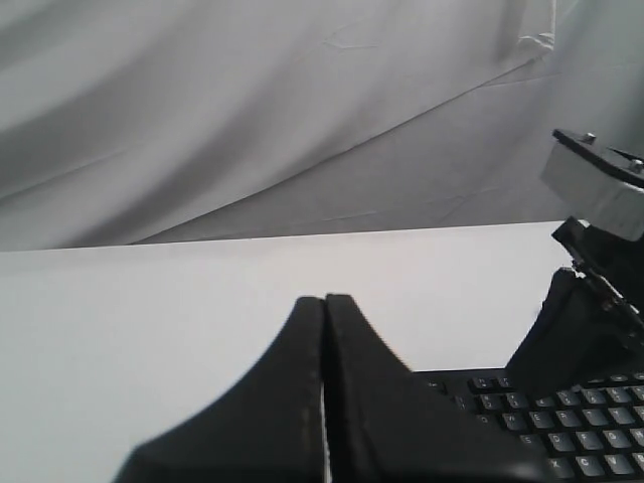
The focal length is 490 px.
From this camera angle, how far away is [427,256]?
0.592 meters

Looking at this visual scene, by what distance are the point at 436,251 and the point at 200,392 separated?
1.069ft

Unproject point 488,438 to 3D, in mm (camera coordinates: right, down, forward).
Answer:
(20, 26, 61)

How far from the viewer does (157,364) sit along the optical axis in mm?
437

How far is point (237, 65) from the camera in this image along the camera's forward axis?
2.903ft

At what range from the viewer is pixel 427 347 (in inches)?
17.63

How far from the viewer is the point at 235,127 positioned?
94.2 centimetres

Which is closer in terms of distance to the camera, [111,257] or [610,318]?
[610,318]

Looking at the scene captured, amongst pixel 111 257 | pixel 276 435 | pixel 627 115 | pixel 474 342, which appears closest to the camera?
pixel 276 435

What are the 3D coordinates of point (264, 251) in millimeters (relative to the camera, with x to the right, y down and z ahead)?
(-69, 39, 612)

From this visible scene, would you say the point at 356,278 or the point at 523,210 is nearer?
the point at 356,278

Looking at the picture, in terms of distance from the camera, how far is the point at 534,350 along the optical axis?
0.259 metres

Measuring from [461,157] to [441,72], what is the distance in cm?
19.0

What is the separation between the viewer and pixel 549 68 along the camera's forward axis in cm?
97.0

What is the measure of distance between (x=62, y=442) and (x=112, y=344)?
11.0cm

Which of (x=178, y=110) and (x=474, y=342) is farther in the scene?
(x=178, y=110)

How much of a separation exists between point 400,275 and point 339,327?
0.467 meters

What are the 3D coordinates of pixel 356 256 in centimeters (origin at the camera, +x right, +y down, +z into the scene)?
(4.4, 4.5, 59.7)

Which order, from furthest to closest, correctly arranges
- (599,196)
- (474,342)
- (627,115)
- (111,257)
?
(627,115), (111,257), (474,342), (599,196)

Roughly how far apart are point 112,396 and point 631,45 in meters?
1.068

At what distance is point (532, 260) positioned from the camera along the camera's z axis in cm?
58.1

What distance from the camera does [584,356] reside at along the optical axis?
0.238 m

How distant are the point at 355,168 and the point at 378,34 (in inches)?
10.40
